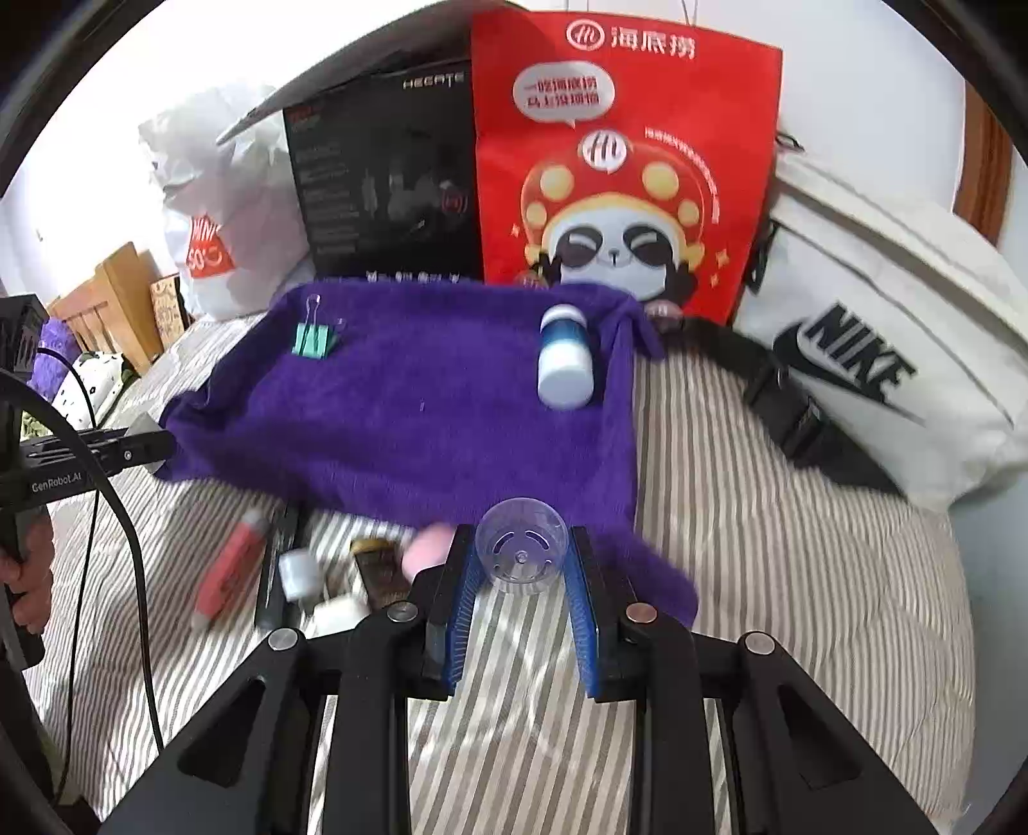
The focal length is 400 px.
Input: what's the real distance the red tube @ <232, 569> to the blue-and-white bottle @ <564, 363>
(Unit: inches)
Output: The distance is about 9.5 in.
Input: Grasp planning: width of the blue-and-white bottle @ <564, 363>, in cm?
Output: Close to 3.6 cm.
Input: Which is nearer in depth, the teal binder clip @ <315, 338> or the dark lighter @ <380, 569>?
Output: I'd say the dark lighter.
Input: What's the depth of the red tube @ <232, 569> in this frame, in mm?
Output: Around 175 mm.
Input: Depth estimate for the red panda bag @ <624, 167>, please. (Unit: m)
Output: Around 0.236 m.
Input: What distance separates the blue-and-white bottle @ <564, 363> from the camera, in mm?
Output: The camera is 241 mm from the blue-and-white bottle @ <564, 363>.
